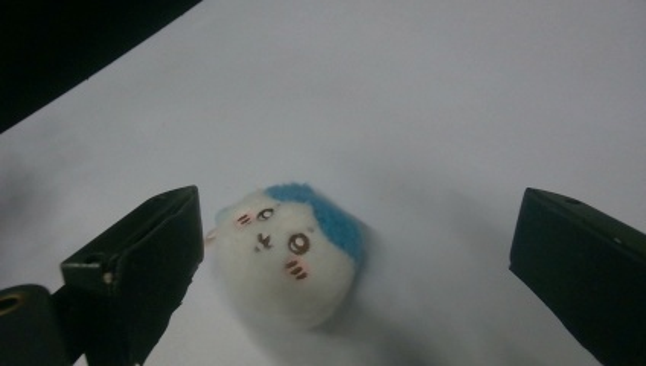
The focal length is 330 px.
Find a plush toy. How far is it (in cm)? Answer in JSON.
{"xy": [285, 255], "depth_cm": 12.4}
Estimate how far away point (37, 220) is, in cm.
22.3
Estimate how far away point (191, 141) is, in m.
0.233
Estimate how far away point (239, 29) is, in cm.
31.8
